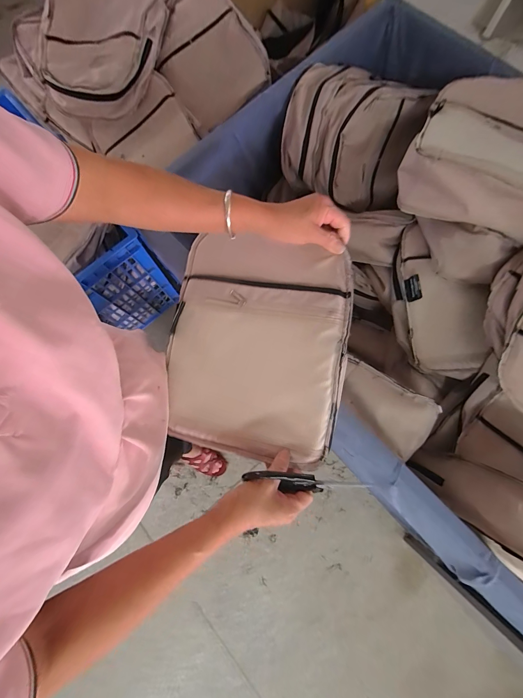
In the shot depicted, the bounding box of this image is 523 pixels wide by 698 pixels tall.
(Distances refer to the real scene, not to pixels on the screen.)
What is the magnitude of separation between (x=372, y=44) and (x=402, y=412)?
3.051 ft

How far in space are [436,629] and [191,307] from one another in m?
1.32

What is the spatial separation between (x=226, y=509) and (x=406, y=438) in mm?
346

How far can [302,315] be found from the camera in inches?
17.74

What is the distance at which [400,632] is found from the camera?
1000mm

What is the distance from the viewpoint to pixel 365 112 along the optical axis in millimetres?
676

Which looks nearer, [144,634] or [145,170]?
[145,170]

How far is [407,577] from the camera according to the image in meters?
1.05

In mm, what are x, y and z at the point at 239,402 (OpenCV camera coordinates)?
(-35, 83, 460)

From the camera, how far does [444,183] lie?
1.806ft

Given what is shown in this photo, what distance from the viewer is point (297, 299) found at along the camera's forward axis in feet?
1.50

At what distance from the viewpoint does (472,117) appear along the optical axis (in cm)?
61.4

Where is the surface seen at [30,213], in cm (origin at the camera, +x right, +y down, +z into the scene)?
(-21.9, -12.8, 28.1)

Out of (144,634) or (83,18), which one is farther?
(144,634)

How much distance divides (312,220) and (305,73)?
546mm

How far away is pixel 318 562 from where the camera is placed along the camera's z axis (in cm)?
108.8

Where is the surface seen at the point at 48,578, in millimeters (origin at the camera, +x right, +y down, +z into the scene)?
(-156, 167, 216)

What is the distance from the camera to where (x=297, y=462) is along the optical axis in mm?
429

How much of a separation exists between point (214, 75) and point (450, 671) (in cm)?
189.3

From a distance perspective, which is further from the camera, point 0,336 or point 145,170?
point 145,170

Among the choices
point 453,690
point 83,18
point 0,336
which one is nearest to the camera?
point 0,336

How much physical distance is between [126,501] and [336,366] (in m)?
0.32

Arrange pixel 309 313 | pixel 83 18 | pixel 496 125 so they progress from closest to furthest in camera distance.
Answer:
pixel 309 313, pixel 496 125, pixel 83 18
